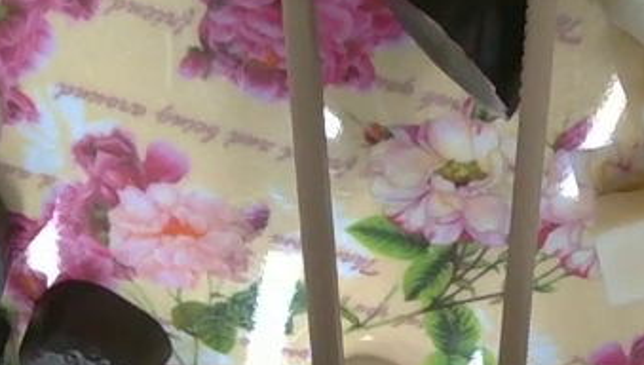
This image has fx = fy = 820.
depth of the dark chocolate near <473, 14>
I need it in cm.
13.7 centimetres, roughly.
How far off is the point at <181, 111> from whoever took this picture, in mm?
That's 174 millimetres.
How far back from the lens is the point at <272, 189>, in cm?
The point at <272, 189> sits about 18.2 centimetres away.
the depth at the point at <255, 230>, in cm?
It's roughly 18.9 centimetres from the lens.
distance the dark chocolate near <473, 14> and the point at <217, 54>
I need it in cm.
About 5.4 centimetres apart.
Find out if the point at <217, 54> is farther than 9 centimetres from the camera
yes
